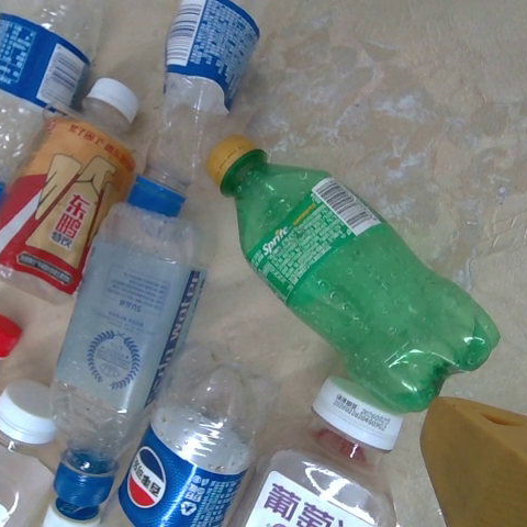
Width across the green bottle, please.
0.057 metres
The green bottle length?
0.153 metres
